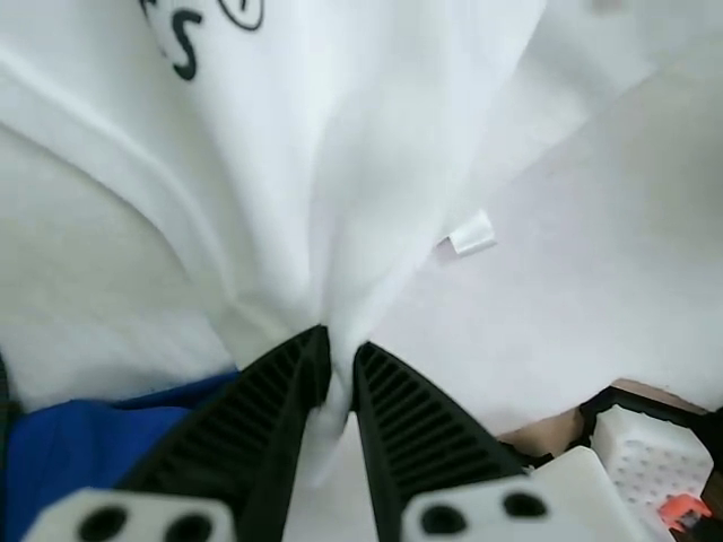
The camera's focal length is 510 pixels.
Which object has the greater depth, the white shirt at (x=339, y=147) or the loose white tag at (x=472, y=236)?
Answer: The loose white tag
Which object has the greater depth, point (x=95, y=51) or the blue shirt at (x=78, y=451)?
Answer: The blue shirt at (x=78, y=451)
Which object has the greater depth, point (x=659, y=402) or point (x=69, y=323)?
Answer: Point (x=659, y=402)
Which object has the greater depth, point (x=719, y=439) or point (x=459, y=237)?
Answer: Point (x=719, y=439)
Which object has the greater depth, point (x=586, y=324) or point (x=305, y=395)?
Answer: Point (x=586, y=324)
